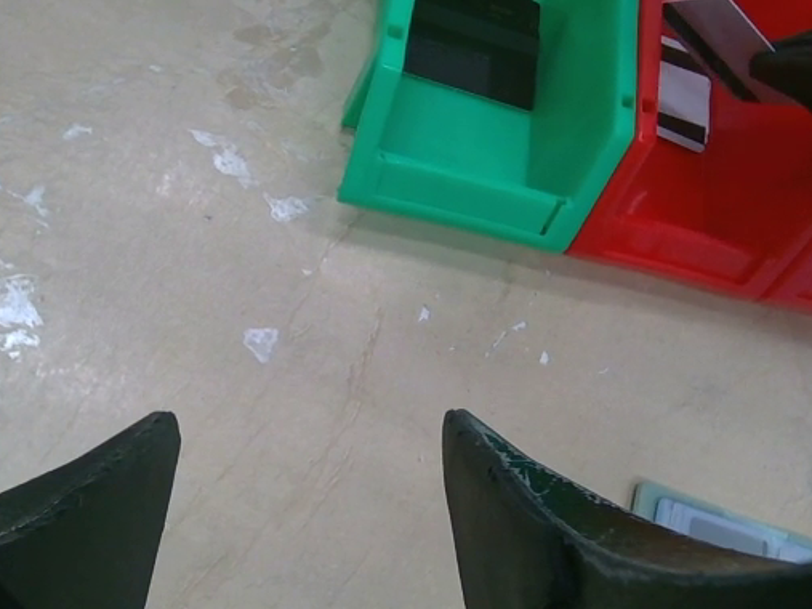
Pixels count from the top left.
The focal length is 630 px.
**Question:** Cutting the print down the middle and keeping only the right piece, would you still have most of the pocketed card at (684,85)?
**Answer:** Yes.

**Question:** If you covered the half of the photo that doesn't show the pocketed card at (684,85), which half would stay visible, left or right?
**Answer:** Right.

